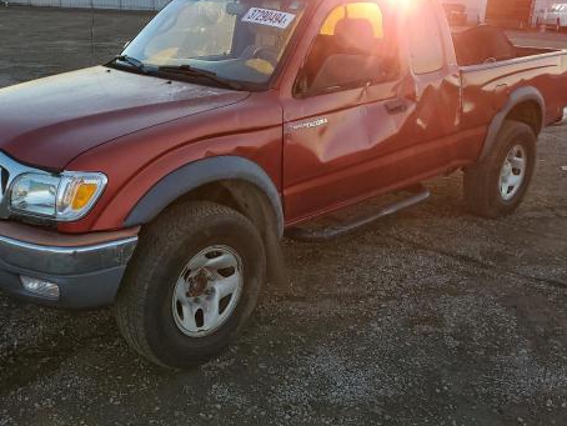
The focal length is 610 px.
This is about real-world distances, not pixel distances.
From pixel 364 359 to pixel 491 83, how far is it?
8.69 feet

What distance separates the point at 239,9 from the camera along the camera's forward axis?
12.5ft

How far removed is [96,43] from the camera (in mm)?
18274

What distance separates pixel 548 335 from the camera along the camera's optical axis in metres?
3.61

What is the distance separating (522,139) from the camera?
536cm

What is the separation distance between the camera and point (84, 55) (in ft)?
49.6

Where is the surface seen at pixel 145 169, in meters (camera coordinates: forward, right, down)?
(2.66, -0.61, -0.19)

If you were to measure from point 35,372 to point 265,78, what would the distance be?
1934mm

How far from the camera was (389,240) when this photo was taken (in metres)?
4.82

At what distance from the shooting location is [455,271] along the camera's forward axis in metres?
4.36

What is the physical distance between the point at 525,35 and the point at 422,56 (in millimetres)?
25377

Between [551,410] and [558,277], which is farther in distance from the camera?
[558,277]

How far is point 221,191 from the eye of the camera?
3.28 meters

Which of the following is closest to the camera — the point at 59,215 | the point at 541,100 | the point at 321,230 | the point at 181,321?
the point at 59,215

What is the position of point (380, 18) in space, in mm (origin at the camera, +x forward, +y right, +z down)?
(4026, 632, -1279)

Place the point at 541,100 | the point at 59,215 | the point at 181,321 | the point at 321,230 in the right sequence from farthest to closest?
1. the point at 541,100
2. the point at 321,230
3. the point at 181,321
4. the point at 59,215

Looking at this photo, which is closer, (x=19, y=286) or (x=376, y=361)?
(x=19, y=286)

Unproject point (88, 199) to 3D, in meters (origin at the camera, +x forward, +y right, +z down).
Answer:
(2.54, -0.83, -0.06)

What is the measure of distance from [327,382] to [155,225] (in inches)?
45.6

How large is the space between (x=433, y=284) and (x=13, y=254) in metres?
2.71

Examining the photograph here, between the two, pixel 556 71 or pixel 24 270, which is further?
pixel 556 71

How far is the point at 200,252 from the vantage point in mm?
2912

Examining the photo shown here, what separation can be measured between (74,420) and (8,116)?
148 cm
